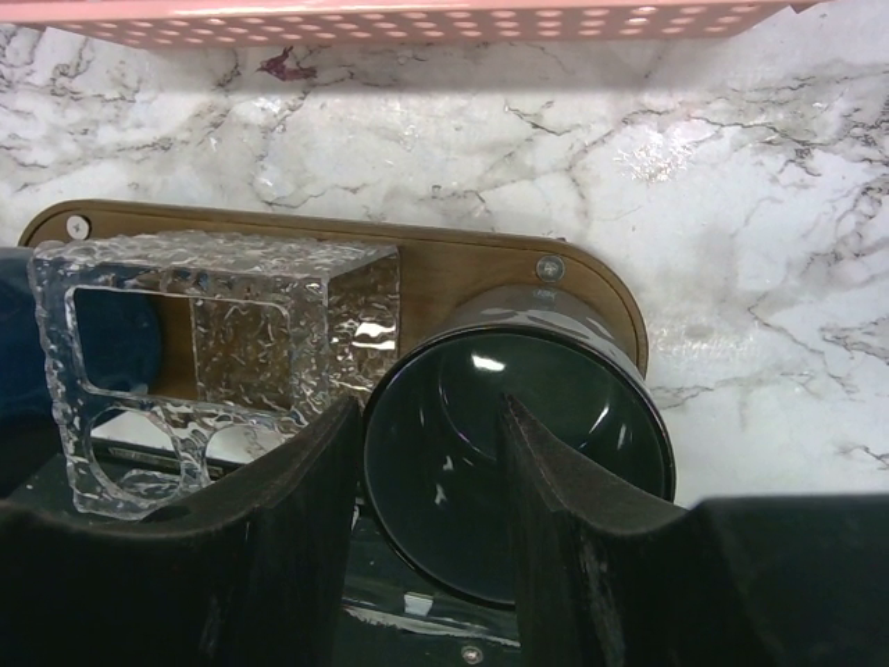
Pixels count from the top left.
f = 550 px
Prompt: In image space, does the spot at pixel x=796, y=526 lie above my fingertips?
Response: no

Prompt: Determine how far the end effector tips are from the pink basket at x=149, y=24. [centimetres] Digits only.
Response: 17.1

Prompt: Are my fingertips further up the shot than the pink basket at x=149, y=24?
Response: no

